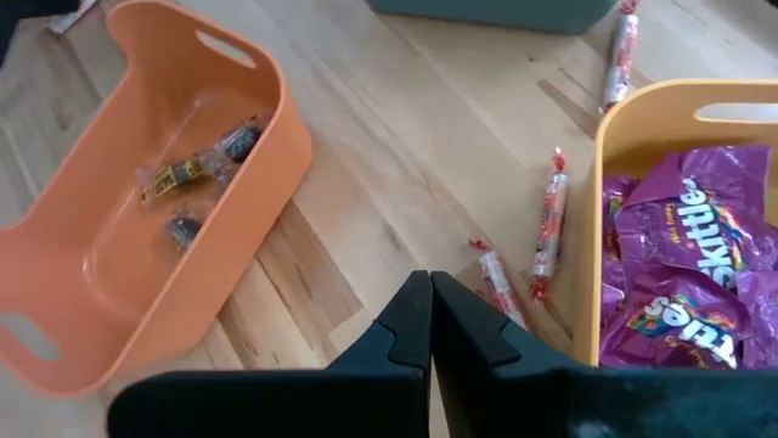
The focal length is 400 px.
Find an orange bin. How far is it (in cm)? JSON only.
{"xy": [147, 231], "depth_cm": 28.8}
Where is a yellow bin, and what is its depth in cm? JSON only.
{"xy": [681, 145], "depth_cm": 19.9}
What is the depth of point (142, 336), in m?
0.196
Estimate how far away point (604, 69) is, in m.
0.257
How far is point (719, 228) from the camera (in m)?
0.181
